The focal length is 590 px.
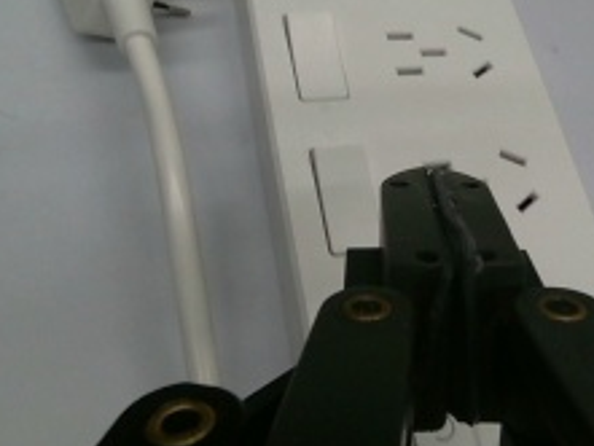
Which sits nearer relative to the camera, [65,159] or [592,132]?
[65,159]

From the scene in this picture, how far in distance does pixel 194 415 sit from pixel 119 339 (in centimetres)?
9.5

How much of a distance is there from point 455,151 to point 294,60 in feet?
0.167

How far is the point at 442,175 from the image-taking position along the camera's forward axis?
0.325 feet

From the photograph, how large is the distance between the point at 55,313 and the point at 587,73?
0.191 m

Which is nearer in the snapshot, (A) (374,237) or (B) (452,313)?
(B) (452,313)

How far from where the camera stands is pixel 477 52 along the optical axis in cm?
17.0

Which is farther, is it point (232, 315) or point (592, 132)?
point (592, 132)

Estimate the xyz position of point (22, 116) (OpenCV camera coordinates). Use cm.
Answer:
(-7.5, -3.0, 17.5)

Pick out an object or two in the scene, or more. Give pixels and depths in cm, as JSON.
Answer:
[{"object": "rocker switch", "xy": [342, 200], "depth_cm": 14.6}, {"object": "power strip", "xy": [412, 65], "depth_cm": 16.6}]

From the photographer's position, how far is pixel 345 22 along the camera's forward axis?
0.557 ft

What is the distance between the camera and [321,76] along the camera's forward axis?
161mm

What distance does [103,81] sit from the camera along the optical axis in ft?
0.597

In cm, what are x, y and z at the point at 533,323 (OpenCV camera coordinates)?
(2.9, 1.2, 6.7)

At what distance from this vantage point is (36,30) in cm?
18.7

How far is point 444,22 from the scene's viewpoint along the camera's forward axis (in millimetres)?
174

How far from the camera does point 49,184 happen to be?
0.167 metres
